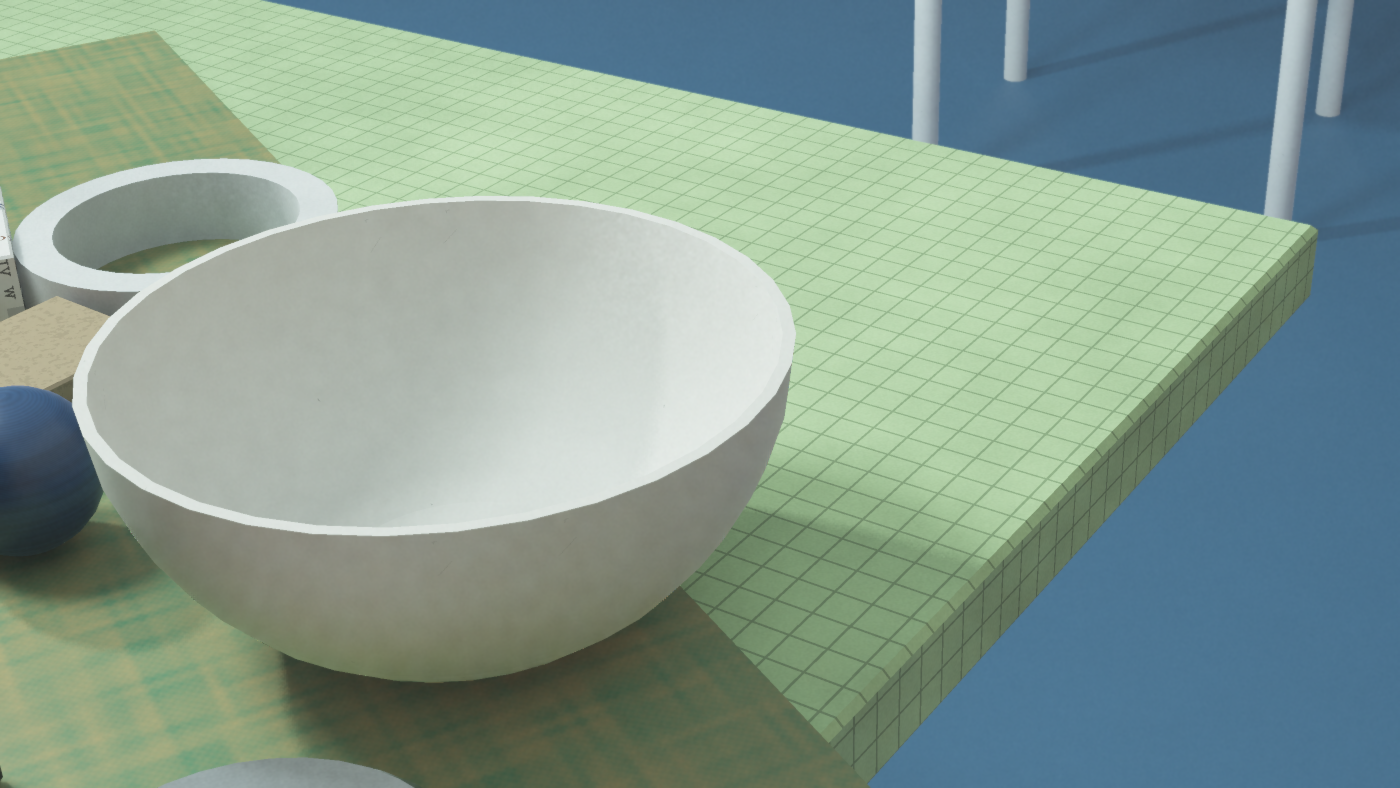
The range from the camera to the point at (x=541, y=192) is 718 mm.
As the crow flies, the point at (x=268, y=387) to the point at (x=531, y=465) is 70 mm.
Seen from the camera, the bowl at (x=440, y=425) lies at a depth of 543 mm.
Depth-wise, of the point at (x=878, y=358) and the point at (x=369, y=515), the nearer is the point at (x=369, y=515).
